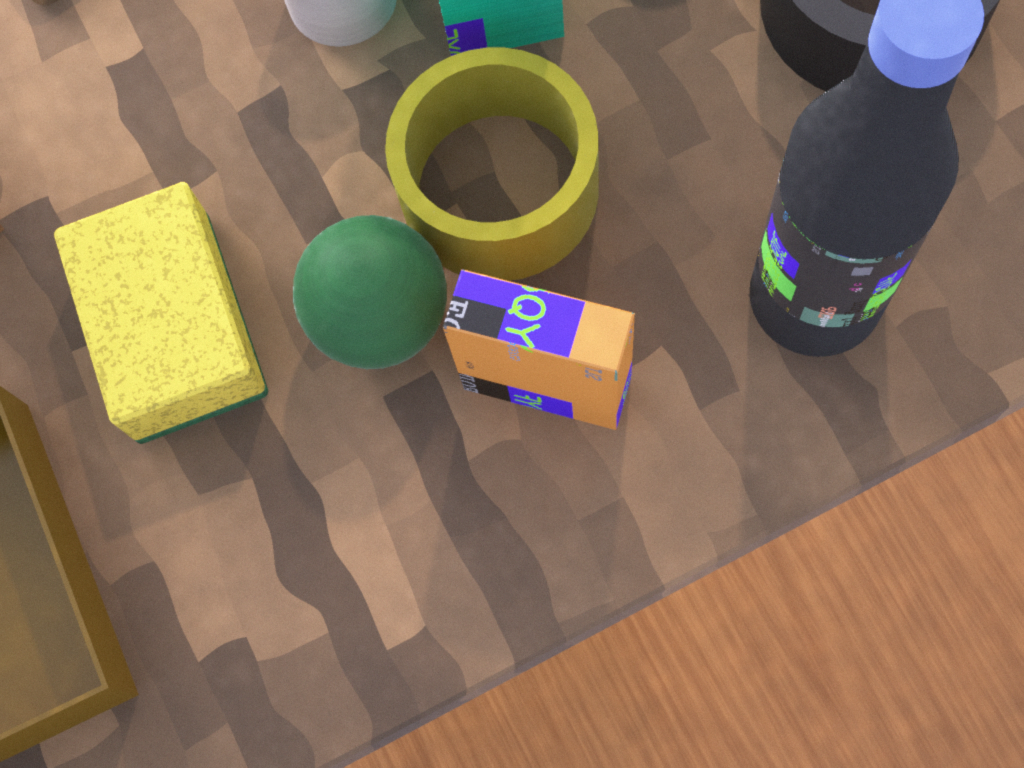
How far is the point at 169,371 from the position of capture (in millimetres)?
594

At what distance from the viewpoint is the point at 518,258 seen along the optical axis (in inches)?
24.10

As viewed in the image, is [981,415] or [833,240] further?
[981,415]

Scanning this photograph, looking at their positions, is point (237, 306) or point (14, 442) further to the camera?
point (237, 306)

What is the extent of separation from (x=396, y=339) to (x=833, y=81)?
0.24m

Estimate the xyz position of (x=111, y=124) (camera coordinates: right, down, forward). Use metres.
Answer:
(-0.194, -0.126, 0.673)

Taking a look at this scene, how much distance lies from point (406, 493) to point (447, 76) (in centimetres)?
18.5

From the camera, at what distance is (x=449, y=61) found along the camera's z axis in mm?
617

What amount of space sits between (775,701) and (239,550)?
3.232ft

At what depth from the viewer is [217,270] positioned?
61.0 centimetres

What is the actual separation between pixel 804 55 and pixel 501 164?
0.486ft

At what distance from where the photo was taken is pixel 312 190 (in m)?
0.66

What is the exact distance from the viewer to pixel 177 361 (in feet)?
1.95

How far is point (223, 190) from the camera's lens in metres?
0.66

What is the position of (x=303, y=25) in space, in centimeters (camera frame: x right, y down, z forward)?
(-10.0, -17.3, 66.8)

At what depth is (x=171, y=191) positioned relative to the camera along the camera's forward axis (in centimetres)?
61.9

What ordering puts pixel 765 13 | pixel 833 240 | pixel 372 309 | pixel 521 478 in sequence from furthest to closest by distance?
pixel 765 13 → pixel 521 478 → pixel 372 309 → pixel 833 240
